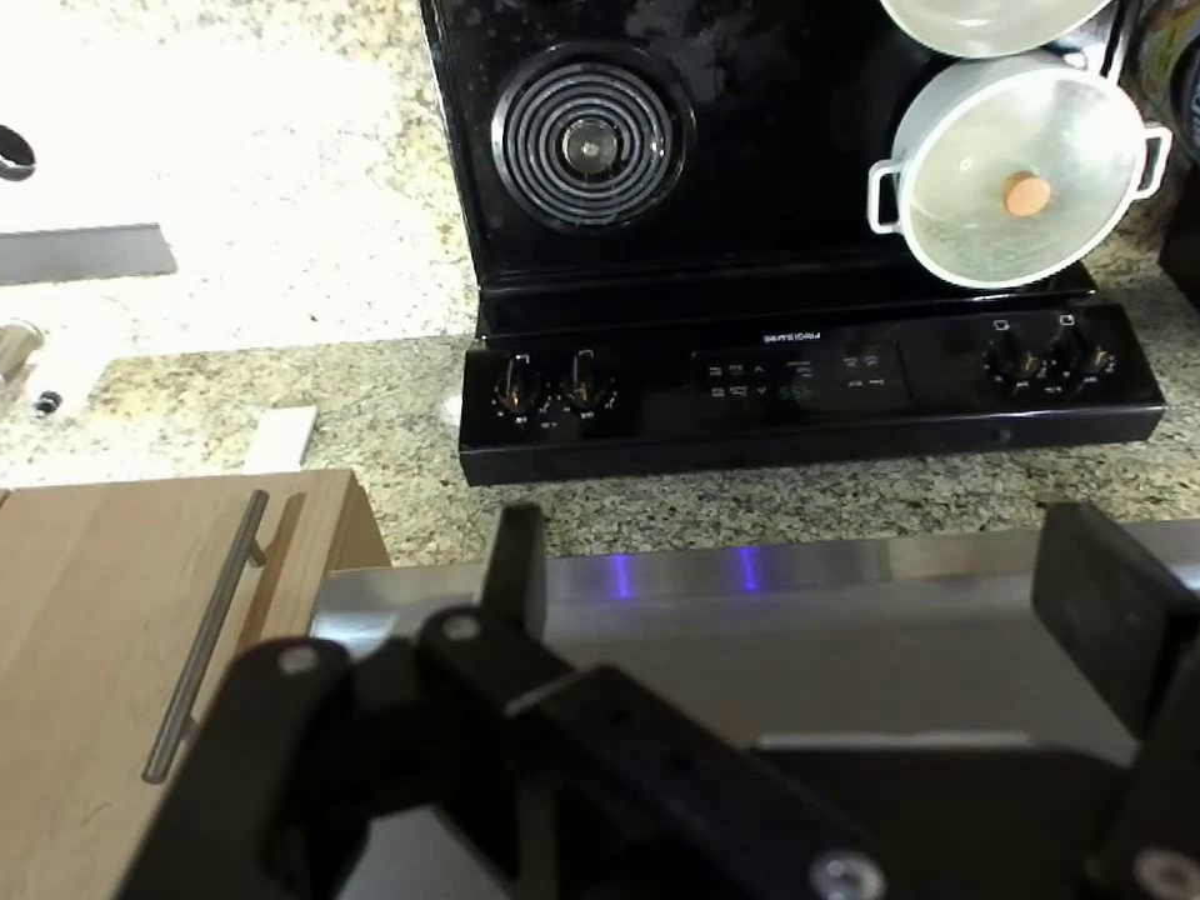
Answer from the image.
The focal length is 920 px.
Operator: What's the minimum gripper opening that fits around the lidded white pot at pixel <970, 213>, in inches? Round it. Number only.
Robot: 10
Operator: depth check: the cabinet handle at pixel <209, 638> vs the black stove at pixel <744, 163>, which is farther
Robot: black stove
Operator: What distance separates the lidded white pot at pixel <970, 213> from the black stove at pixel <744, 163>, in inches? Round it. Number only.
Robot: 10
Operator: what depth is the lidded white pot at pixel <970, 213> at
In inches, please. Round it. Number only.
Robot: 39
